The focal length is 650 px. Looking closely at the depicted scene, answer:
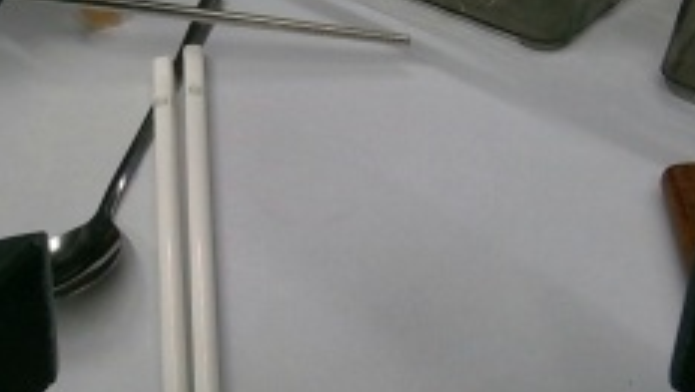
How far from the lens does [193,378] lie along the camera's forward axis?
0.158 meters

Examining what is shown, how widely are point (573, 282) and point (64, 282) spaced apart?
129 mm

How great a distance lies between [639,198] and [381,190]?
0.230 feet

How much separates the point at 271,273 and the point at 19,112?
136 mm

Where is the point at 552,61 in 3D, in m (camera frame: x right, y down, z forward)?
(0.070, -0.046, 0.231)

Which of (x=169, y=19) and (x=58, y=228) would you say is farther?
(x=169, y=19)

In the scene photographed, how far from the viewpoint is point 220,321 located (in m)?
0.167

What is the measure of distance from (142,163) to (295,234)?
0.213 feet

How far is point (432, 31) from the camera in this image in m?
0.251

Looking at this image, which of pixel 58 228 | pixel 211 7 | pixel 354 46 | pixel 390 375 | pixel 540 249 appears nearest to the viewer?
pixel 390 375

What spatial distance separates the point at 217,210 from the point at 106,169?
1.88 inches

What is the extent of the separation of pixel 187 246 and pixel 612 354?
11.5cm

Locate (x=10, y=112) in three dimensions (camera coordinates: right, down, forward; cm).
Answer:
(-13.1, -3.3, 24.3)

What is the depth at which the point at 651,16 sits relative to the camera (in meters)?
0.244

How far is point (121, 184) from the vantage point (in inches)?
8.14

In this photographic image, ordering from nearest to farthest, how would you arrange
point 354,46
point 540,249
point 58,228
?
point 540,249 → point 58,228 → point 354,46

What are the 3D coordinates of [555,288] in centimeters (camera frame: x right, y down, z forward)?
(5.1, 2.3, 16.5)

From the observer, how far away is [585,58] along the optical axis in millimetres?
231

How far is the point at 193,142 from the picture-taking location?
21.5 cm

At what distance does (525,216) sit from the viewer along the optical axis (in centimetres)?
18.3

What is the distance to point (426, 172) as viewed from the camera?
19.8 centimetres

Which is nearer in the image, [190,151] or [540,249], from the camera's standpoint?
[540,249]
